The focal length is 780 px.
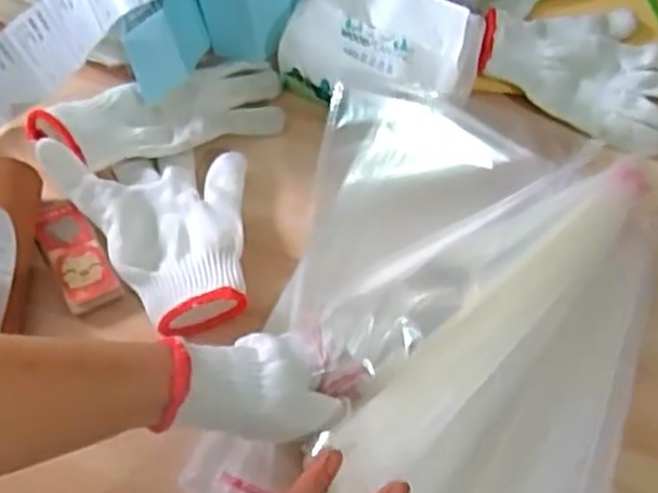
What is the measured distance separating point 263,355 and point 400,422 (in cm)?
8.9

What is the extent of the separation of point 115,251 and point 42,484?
6.47 inches

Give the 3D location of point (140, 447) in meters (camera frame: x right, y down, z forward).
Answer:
(-0.118, 0.125, 0.485)

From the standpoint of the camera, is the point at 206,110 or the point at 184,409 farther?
the point at 206,110

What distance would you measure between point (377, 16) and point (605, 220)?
0.793 feet

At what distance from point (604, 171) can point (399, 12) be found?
203 millimetres

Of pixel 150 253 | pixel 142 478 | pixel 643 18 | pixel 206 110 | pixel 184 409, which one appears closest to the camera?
pixel 184 409

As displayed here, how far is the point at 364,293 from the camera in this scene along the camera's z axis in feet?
1.50

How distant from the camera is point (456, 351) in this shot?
0.47 m

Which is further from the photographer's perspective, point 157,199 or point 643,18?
point 643,18

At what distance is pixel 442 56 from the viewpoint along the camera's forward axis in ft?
1.96

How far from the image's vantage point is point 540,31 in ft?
2.19

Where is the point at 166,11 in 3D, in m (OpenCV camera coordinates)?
(-0.119, -0.172, 0.577)

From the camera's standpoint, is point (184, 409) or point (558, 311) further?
point (558, 311)

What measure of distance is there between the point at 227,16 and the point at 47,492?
374 millimetres

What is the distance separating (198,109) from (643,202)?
349 mm

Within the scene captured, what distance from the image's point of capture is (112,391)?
38.2cm

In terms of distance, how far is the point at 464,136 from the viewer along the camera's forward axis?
23.25 inches

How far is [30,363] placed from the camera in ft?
1.19

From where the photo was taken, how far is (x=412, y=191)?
568 mm

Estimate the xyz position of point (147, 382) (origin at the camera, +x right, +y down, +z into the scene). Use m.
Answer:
(-0.091, 0.068, 0.392)

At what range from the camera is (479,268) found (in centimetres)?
49.4

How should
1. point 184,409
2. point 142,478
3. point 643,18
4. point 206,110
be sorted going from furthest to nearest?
point 643,18, point 206,110, point 142,478, point 184,409
